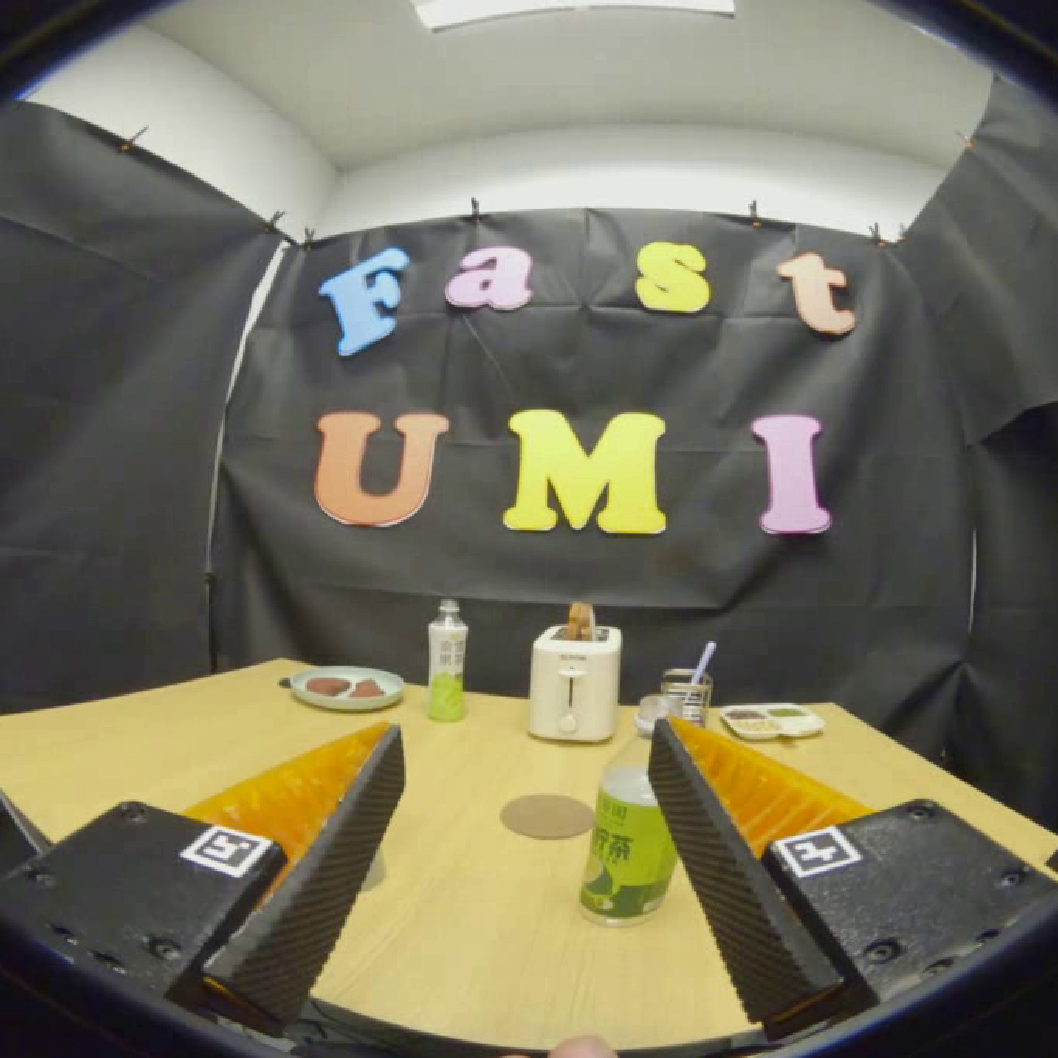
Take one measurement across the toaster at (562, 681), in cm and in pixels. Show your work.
Actual size ≈ 12.3 cm
Edges: (530, 679), (618, 685)
Apparent size = sqrt((618 - 530)^2 + (685 - 679)^2) = 88 px
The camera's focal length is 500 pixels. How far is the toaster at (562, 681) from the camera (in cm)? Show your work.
Distance = focal length * actual size / apparent size = 500 * 12.3 / 88 = 69.9 cm
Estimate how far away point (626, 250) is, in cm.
105.1
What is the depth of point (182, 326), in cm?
89.3
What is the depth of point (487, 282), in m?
1.087
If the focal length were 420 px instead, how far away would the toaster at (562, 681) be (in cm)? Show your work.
Distance = focal length * actual size / apparent size = 420 * 12.3 / 88 = 58.7 cm
